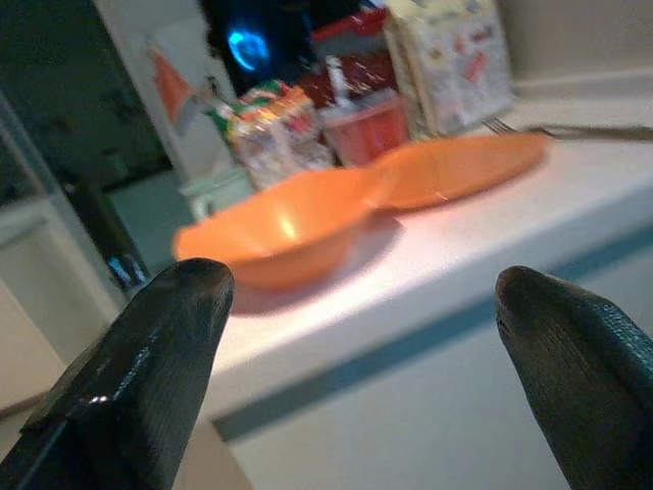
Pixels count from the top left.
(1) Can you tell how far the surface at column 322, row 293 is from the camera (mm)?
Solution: Close to 315 millimetres.
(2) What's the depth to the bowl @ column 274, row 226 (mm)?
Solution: The camera is 410 millimetres from the bowl @ column 274, row 226.
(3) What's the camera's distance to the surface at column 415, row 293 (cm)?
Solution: I'd say 28.7 centimetres.
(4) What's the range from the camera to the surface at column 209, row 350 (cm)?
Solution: I'd say 8.9 centimetres.
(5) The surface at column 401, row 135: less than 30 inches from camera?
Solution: Yes
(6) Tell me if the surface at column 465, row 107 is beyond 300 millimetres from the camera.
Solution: Yes
